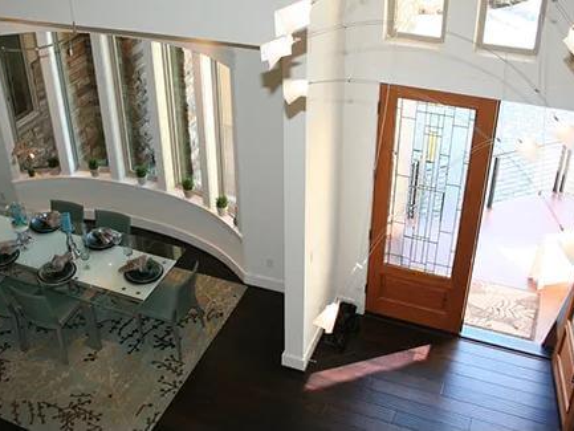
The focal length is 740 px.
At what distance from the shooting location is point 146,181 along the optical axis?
953 cm

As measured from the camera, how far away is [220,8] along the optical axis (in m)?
5.72

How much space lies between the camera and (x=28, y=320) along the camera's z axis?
7511 mm

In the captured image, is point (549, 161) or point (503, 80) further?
point (549, 161)

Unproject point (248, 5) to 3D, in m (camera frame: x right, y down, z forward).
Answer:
(-0.29, -1.59, 5.61)

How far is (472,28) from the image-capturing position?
6.17m

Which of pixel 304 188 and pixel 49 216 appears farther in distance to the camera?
pixel 49 216

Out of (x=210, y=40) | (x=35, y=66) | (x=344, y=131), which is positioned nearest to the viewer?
(x=210, y=40)

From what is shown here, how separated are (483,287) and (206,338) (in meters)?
3.37

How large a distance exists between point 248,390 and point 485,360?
245 centimetres

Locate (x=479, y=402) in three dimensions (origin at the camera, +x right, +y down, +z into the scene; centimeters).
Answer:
(184, 180, 720)

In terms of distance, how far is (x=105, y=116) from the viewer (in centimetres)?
910

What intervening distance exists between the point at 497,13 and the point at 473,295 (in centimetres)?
372

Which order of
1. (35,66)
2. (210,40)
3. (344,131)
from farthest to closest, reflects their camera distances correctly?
(35,66) → (344,131) → (210,40)

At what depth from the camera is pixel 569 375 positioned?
6914 millimetres

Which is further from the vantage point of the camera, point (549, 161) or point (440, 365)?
point (549, 161)

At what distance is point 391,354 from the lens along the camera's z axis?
775 centimetres

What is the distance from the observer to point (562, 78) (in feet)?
19.8

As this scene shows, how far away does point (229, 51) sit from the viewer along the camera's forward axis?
24.2ft

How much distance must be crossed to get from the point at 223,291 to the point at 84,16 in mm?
3637

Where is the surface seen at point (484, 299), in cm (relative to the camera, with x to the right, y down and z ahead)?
(229, 97, 868)

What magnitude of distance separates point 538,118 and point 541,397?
305 cm

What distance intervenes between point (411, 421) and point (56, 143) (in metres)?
5.71
